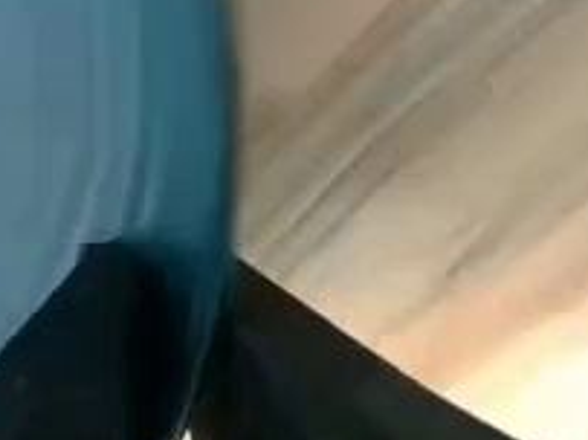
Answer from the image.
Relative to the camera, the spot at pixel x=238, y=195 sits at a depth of 126 millimetres.
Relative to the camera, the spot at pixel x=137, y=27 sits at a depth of 110 millimetres.
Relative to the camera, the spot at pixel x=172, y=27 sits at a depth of 111 millimetres.
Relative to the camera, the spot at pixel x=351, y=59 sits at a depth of 113 millimetres.
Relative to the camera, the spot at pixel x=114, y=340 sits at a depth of 80 millimetres.
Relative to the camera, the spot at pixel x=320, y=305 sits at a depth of 131 millimetres.
